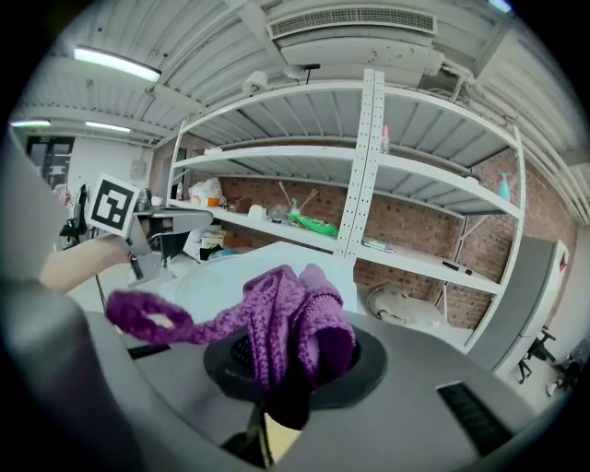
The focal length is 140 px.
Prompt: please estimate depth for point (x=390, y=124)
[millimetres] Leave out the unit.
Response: 707

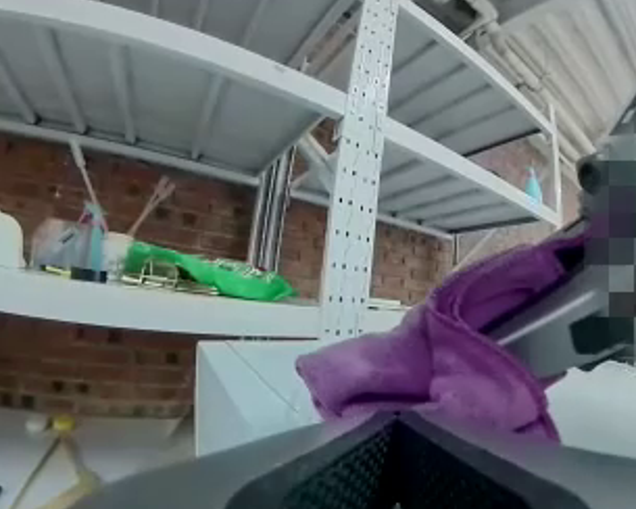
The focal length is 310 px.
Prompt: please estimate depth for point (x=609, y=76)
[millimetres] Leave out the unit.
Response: 1606

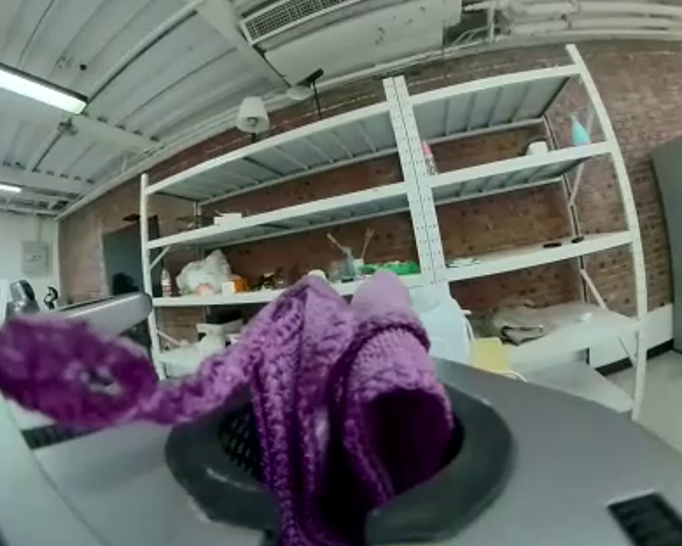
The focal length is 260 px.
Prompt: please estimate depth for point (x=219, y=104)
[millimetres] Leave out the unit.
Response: 2218

